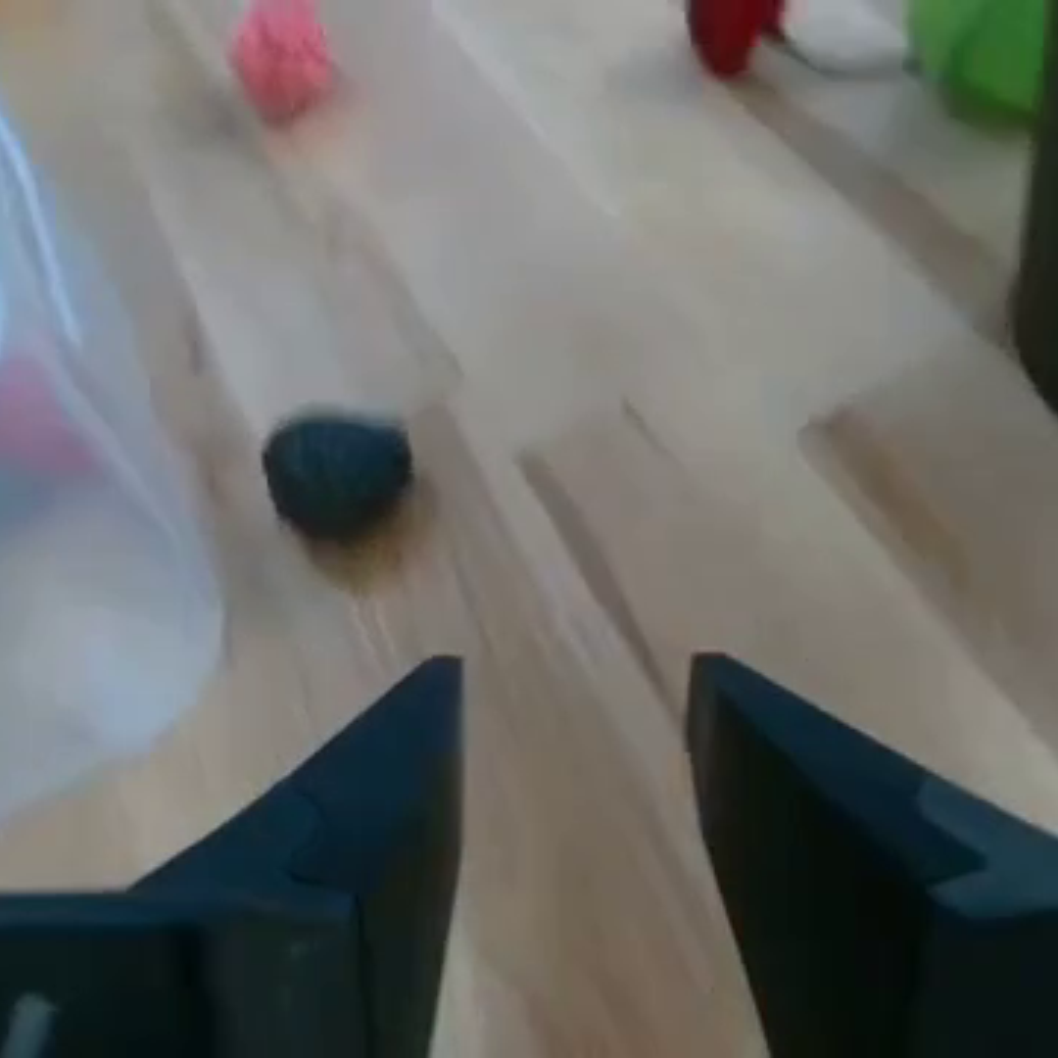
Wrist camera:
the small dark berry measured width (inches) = 1.1
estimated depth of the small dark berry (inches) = 6.9
